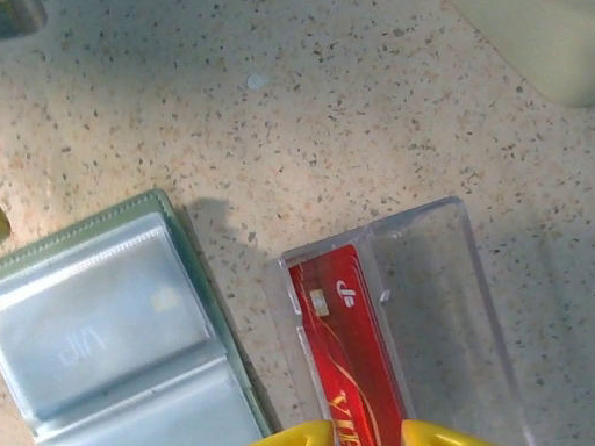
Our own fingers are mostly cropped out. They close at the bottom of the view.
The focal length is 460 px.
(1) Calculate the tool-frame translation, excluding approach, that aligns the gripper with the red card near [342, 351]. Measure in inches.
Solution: 0.4 in left / 1.3 in down
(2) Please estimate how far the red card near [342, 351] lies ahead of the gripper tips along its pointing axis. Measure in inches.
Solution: approximately 3.1 in
